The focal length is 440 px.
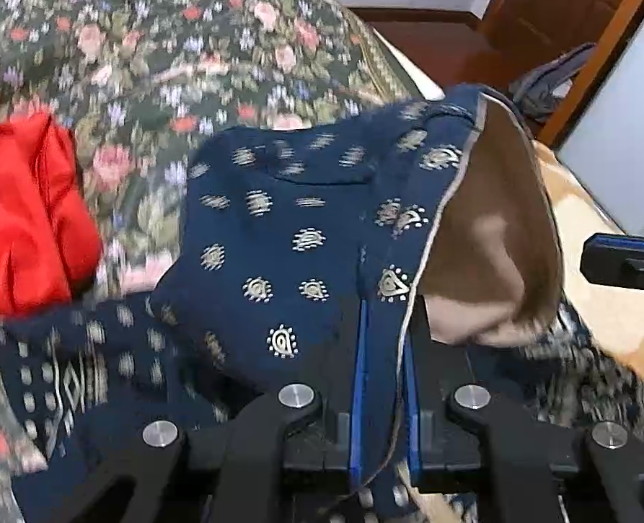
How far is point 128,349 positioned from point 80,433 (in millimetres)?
65

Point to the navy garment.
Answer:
(306, 232)

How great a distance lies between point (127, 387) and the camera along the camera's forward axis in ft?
0.841

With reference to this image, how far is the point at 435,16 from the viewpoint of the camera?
195.4 cm

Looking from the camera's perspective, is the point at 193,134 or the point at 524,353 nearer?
the point at 524,353

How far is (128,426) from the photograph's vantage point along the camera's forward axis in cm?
24.1

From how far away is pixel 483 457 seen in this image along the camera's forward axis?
0.217 feet

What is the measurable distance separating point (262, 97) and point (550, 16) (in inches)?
74.14

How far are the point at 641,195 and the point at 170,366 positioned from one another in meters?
1.320

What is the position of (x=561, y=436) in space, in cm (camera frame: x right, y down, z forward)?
(4.1, 3.3, 6.7)

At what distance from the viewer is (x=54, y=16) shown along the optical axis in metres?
0.434

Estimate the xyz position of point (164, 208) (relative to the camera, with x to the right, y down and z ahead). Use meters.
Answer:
(-0.129, -0.040, 0.344)

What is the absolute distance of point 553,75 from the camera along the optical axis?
4.630ft

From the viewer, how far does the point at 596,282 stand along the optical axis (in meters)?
0.165

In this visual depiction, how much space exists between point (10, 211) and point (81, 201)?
0.210 ft

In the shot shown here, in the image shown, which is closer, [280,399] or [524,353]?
[280,399]

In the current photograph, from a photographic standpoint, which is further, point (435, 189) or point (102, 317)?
point (102, 317)

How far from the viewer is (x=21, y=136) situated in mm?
294
